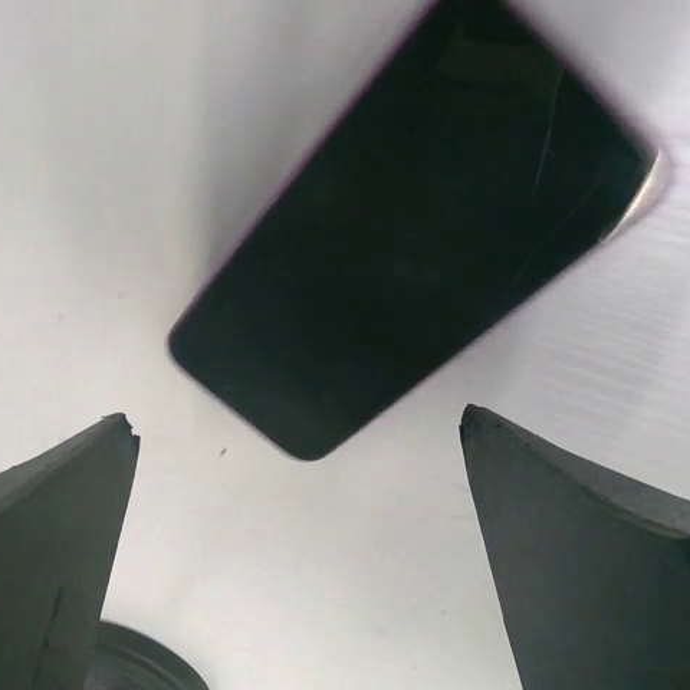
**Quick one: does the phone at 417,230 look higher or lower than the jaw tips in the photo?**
Higher.

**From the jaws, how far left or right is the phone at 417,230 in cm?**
Right by 3.3 cm.

